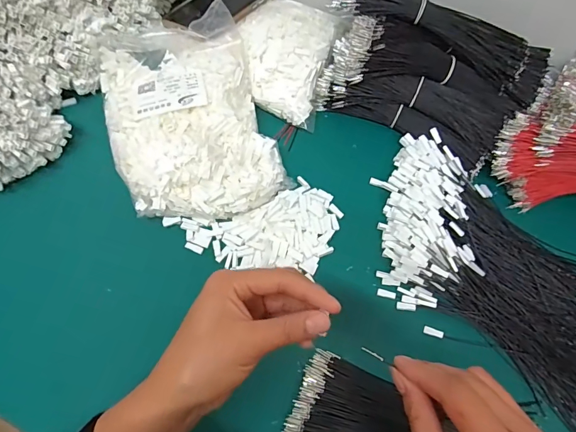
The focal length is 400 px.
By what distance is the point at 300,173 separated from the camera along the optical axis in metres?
0.48

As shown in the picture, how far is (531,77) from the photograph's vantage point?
461 millimetres

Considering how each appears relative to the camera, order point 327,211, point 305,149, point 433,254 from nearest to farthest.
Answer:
point 433,254 → point 327,211 → point 305,149

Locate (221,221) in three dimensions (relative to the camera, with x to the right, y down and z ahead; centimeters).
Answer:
(-7.4, 0.6, 44.4)

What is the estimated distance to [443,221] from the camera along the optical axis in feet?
1.39

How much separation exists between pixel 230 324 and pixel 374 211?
255 mm

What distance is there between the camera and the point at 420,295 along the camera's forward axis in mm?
416

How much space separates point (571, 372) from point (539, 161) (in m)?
0.23

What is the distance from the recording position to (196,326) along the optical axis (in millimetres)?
262

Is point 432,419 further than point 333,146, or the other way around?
point 333,146

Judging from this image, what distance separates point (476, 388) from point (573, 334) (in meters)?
0.26

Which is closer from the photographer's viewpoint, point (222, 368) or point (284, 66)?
point (222, 368)

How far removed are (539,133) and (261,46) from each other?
1.134ft

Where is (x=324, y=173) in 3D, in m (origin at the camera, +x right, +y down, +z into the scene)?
(0.045, -0.051, 0.486)

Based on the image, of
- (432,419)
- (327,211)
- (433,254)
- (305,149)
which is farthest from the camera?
(305,149)

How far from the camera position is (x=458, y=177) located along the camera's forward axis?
0.47m

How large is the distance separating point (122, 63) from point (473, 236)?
1.514 feet

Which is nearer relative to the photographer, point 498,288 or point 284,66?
point 498,288

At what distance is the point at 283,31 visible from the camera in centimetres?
50.4

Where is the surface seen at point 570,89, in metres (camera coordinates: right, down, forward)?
(0.314, -0.141, 0.431)

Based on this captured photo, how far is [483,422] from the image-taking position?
0.20 m

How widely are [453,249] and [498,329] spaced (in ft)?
0.31

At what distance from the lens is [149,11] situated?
0.53 m
